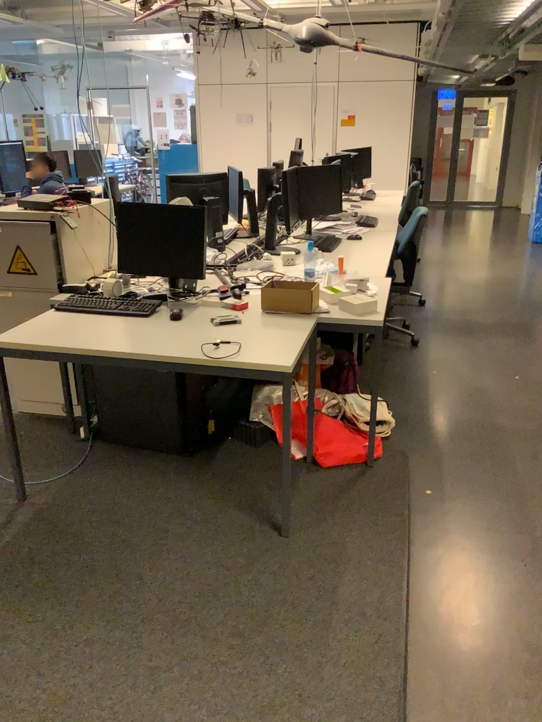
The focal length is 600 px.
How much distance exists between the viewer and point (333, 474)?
2.77 m

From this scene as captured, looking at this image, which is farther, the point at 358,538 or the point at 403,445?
the point at 403,445

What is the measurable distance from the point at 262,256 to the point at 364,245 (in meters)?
0.85

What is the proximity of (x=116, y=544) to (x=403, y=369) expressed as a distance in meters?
2.30

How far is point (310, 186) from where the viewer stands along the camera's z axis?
439cm

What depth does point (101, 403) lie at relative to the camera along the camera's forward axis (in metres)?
3.01

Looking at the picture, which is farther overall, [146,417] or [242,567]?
[146,417]

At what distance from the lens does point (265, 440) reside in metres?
3.04

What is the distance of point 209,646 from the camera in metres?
1.84

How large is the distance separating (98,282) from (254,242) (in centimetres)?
136

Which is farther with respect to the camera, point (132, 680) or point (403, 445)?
point (403, 445)

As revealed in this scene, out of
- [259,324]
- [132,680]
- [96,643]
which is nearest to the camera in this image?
[132,680]

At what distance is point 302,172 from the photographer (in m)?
4.36

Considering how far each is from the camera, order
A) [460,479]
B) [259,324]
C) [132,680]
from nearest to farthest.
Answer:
[132,680] < [259,324] < [460,479]

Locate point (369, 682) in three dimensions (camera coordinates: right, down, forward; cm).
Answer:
(29, 95, 173)

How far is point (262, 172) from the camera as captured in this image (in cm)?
369

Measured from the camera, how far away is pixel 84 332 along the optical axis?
2.42 meters

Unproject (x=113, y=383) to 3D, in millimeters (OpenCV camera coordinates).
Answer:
(-769, 149, 2941)

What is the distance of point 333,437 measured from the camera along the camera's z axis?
9.69 ft

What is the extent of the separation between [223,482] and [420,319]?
2804 mm

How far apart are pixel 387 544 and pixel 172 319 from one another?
1.27 m

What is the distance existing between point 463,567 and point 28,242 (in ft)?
8.18

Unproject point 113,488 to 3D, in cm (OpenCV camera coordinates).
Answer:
(-70, 60, 266)
